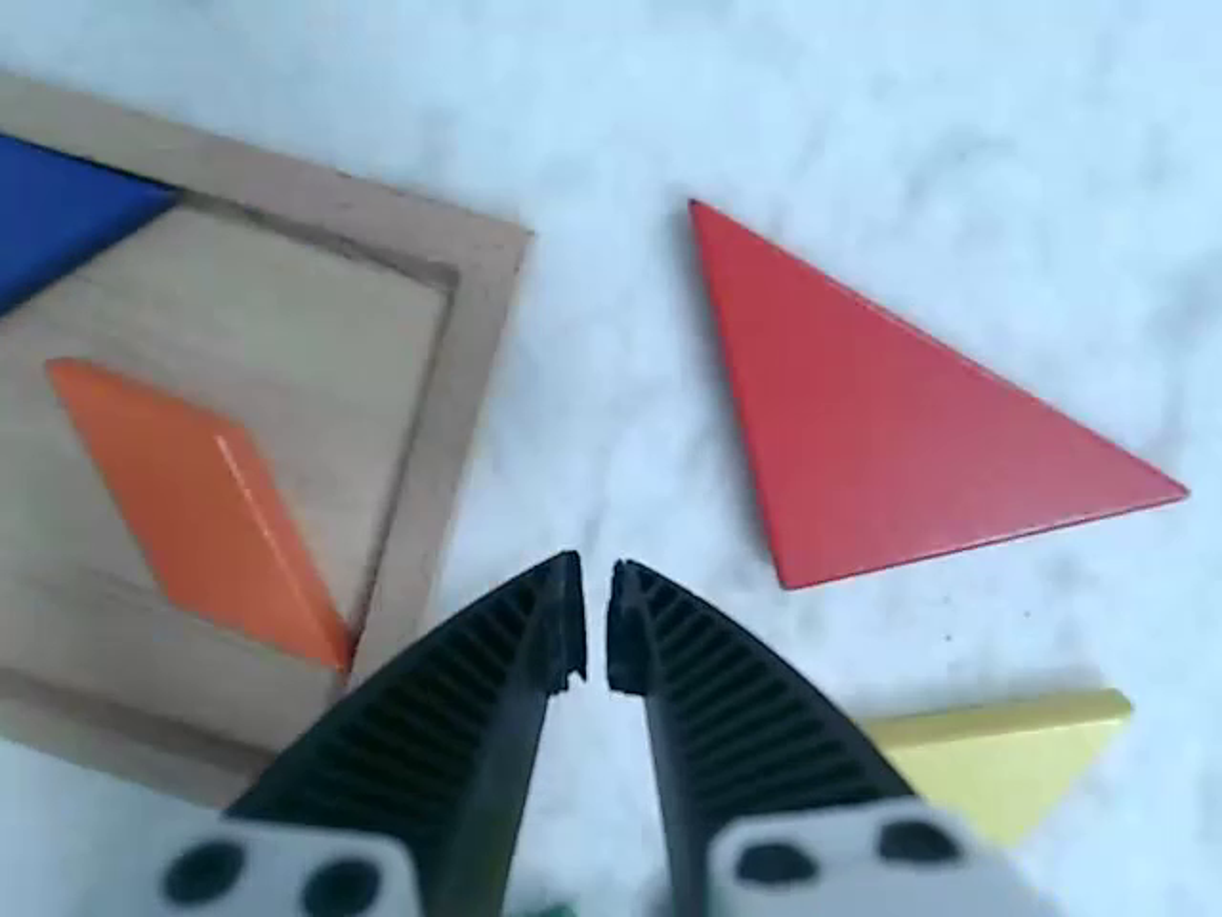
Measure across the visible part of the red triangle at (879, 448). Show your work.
Physical span ≈ 4.7 cm
Edges: (797, 589), (942, 342)
Span in the image = √((942 - 797)² + (589 - 342)²) = 286 px
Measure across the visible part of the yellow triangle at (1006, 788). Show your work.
Physical span ≈ 2.5 cm
Edges: (994, 702), (1015, 842)
Span in the image = √((1015 - 994)² + (842 - 702)²) = 142 px
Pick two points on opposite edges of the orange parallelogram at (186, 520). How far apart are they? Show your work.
Physical span ≈ 2.7 cm
Edges: (140, 545), (273, 475)
Span in the image = √((273 - 140)² + (545 - 475)²) = 150 px
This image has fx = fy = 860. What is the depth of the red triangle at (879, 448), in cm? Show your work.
Distance = focal length · physical span / span in the image = 860 · 4.7 / 286 = 14.1 cm
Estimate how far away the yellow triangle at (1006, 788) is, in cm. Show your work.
Distance = focal length · physical span / span in the image = 860 · 2.5 / 142 = 15.1 cm
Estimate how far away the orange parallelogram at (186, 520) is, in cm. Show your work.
Distance = focal length · physical span / span in the image = 860 · 2.7 / 150 = 15.5 cm
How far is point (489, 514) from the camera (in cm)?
15.8
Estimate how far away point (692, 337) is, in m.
0.149
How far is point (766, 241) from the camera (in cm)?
13.7
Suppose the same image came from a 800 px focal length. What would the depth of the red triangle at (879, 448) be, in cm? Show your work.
Distance = focal length · physical span / span in the image = 800 · 4.7 / 286 = 13.1 cm
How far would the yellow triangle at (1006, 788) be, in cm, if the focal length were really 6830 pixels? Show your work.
Distance = focal length · physical span / span in the image = 6830 · 2.5 / 142 = 120.2 cm
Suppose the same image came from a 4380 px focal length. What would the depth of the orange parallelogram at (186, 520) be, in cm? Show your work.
Distance = focal length · physical span / span in the image = 4380 · 2.7 / 150 = 78.8 cm
